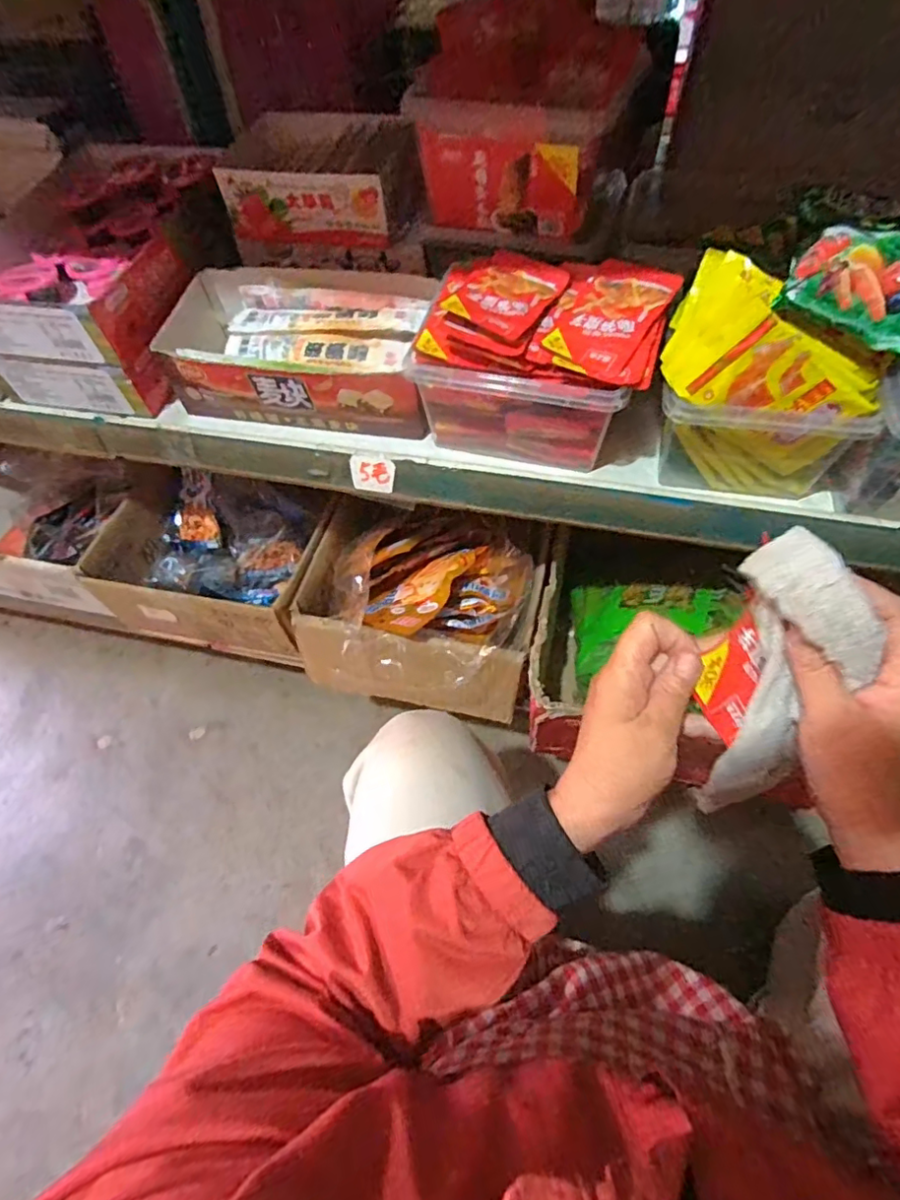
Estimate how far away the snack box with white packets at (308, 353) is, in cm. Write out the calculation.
Edges: (151, 345), (407, 358)
Real size ≈ 25.4 cm
Apparent size = √((407 − 151)² + (358 − 345)²) = 256 px
Focal length ≈ 570 px
Distance from the camera = focal length × real size / apparent size = 570 × 25.4 / 256 = 56.6 cm
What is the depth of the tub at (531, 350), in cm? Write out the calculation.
Edges: (411, 359), (658, 359)
Real size ≈ 22.1 cm
Apparent size = 658 − 411 = 247 px
Distance from the camera = focal length × real size / apparent size = 570 × 22.1 / 247 = 51.0 cm
